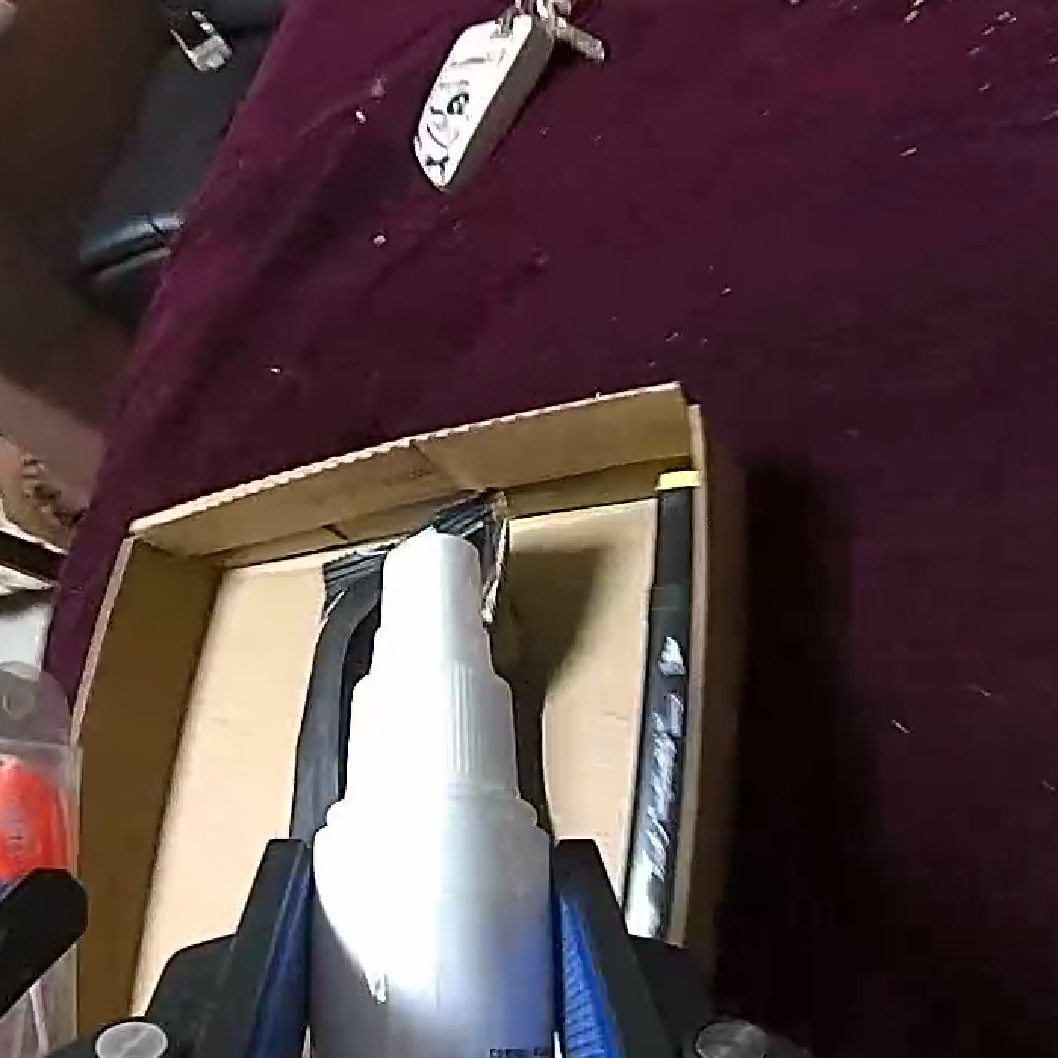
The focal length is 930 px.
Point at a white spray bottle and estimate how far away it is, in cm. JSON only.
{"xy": [444, 901], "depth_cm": 9.8}
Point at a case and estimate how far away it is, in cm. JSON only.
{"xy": [18, 792], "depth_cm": 19.1}
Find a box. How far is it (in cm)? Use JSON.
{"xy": [167, 628], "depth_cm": 31.0}
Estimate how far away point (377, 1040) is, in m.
0.10
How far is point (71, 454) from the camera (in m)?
1.36
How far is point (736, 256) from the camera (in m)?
0.23
